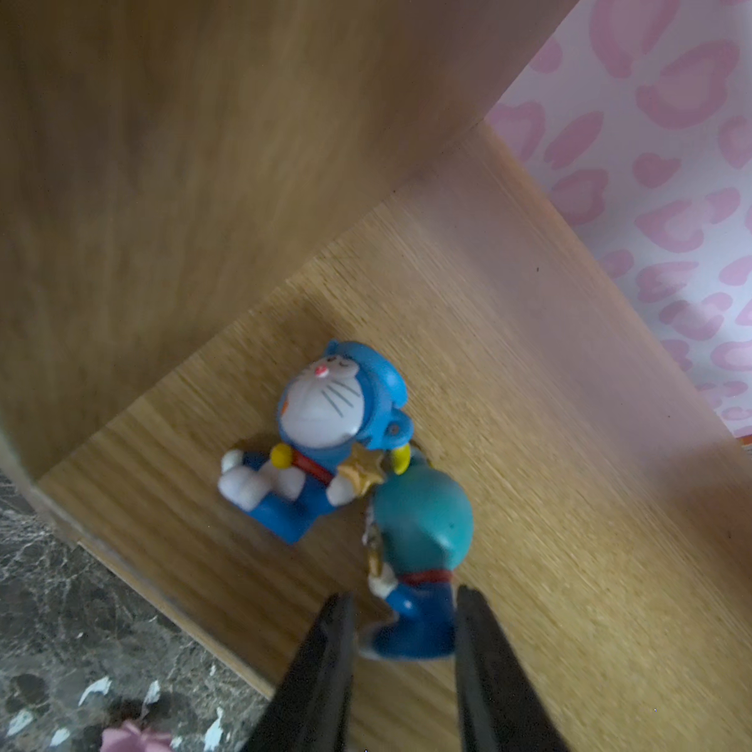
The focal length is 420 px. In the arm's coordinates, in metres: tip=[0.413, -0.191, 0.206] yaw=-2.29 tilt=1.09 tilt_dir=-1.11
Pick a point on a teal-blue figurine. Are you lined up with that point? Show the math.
Teal-blue figurine: at (423, 520)
Where the gripper would land if lowered vertically: (405, 612)
Gap right in the image ~ -0.001 m
Gap up in the image ~ 0.018 m
Image right, in the arm's axes = (cos(yaw), sin(yaw)) = (cos(-2.29), sin(-2.29)) = (-0.659, -0.752)
Image up, in the arm's axes = (-sin(yaw), cos(yaw)) = (0.752, -0.659)
Move = gap right * image right + gap up * image up = -0.001 * (-0.659, -0.752) + 0.018 * (0.752, -0.659) = (0.014, -0.011) m
Goal = tip + move = (0.413, -0.191) + (0.014, -0.011) = (0.427, -0.202) m
Distance to move = sqrt(0.014**2 + (-0.011)**2) = 0.018 m
Lined up (within 0.02 m)? 0.018 < 0.02, so yes
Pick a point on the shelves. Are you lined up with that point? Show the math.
Shelves: at (565, 422)
Where the gripper would land if lowered vertically: (405, 612)
Gap right in the image ~ 0.098 m
Gap up in the image ~ 0.070 m
Image right, in the arm's axes = (cos(yaw), sin(yaw)) = (cos(-2.29), sin(-2.29)) = (-0.659, -0.752)
Image up, in the arm's axes = (-sin(yaw), cos(yaw)) = (0.752, -0.659)
Move = gap right * image right + gap up * image up = 0.098 * (-0.659, -0.752) + 0.070 * (0.752, -0.659) = (-0.012, -0.120) m
Goal = tip + move = (0.413, -0.191) + (-0.012, -0.120) = (0.401, -0.311) m
Distance to move = sqrt((-0.012)**2 + (-0.120)**2) = 0.121 m
Lined up (within 0.02 m)? 0.121 >= 0.02, so no
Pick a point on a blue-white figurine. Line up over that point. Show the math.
Blue-white figurine: at (331, 409)
Where the gripper would land if lowered vertically: (405, 612)
Gap right in the image ~ -0.026 m
Gap up in the image ~ 0.039 m
Image right, in the arm's axes = (cos(yaw), sin(yaw)) = (cos(-2.29), sin(-2.29)) = (-0.659, -0.752)
Image up, in the arm's axes = (-sin(yaw), cos(yaw)) = (0.752, -0.659)
Move = gap right * image right + gap up * image up = -0.026 * (-0.659, -0.752) + 0.039 * (0.752, -0.659) = (0.046, -0.006) m
Goal = tip + move = (0.413, -0.191) + (0.046, -0.006) = (0.459, -0.197) m
Distance to move = sqrt(0.046**2 + (-0.006)**2) = 0.046 m
Lined up already (within 0.02 m)? 0.046 >= 0.02, so no
